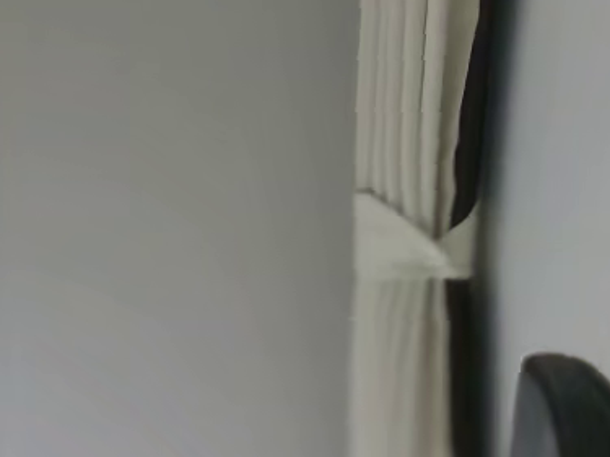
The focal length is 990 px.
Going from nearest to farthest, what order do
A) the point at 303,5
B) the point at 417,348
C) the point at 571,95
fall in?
the point at 571,95 < the point at 417,348 < the point at 303,5

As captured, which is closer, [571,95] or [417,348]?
[571,95]

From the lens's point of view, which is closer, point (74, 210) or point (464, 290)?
point (464, 290)

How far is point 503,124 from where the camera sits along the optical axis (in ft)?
3.92

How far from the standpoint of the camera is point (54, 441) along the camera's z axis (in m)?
1.57

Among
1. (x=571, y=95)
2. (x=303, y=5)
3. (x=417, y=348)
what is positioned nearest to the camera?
(x=571, y=95)

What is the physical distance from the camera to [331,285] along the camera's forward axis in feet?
5.04

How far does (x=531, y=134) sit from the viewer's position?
1.09 metres

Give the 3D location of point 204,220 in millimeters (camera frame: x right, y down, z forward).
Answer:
(-157, -13, 1540)

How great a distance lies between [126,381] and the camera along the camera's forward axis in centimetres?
156.3

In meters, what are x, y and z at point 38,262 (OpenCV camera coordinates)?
(-0.420, 0.054, 1.552)

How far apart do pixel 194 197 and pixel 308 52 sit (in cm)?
28.3

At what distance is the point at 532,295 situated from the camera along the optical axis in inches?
43.00

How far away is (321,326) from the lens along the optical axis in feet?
5.06

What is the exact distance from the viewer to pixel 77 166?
154.0cm

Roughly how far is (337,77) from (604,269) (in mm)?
704

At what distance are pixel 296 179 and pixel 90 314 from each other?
0.39 m

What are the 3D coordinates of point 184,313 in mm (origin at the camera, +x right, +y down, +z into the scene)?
(-188, 133, 1552)

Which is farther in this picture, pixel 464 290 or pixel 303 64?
pixel 303 64

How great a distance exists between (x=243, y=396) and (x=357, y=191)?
0.40 meters

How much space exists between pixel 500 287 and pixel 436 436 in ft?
0.70

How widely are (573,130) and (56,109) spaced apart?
865 mm

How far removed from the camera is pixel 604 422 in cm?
11.0
